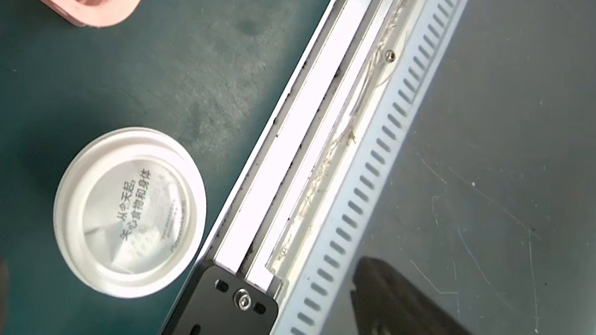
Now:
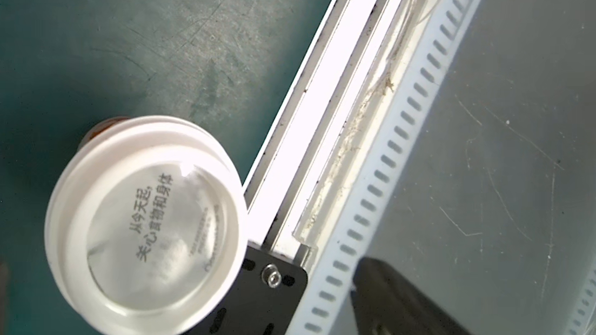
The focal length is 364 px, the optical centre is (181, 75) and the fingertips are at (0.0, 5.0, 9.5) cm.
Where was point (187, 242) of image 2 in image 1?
[159, 228]
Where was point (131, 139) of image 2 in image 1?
[122, 139]
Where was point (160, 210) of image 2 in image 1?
[141, 201]
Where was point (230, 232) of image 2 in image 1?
[191, 221]
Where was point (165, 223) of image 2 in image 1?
[143, 213]
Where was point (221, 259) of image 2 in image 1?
[183, 242]
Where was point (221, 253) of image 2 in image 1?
[183, 238]
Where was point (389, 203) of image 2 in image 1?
[358, 248]
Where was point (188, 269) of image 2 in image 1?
[159, 249]
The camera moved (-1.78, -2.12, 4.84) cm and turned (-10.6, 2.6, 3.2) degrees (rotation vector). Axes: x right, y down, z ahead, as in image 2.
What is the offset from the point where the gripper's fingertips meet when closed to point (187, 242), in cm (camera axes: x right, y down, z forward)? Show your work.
Same point in image 1: (159, 228)
Lens distortion: small
Corrected for the turn = (159, 228) rotated by (10.6, -2.6, -3.2) degrees = (150, 155)
Disparity in y = 155 - 242 = -87 px
Pixels from centre = 155 - 75 = 80 px
Depth = (focal length * move down - pixels from centre * move ahead) / disparity = (364 * (-2.12) - 80 * 4.84) / (-87) = (-771.68 - 387.2) / (-87) = -1158.88 / (-87) = 13.3 cm
Right of the camera ≈ 0.2 cm
Down from the camera ≈ 5.7 cm
Offset = (right, down, depth) - fingertips = (0.2, 5.7, 13.3) - (0.0, 5.0, 9.5) = (0.2, 0.7, 3.8) cm
Between the fingers? no
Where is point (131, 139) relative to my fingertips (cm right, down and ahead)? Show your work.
Same point in image 1: (122, 139)
Lens distortion: small
Corrected for the turn = (122, 139) rotated by (10.6, -2.6, -3.2) degrees = (108, 75)
Disparity in y = 75 - 139 = -64 px
Pixels from centre = 75 - 75 = 0 px
Depth = (focal length * move down - pixels from centre * move ahead) / disparity = (364 * (-2.12) - 0 * 4.84) / (-64) = (-771.68 - 0) / (-64) = -771.68 / (-64) = 12.1 cm
Right of the camera = (x - centre x) * depth / focal length = (131 - 181) * 12.1 / 364 = -1.7 cm
Down from the camera = (y - centre y) * depth / focal length = (139 - 75) * 12.1 / 364 = 2.1 cm
Offset = (right, down, depth) - fingertips = (-1.7, 2.1, 12.1) - (0.0, 5.0, 9.5) = (-1.7, -2.9, 2.6) cm
Between the fingers? no
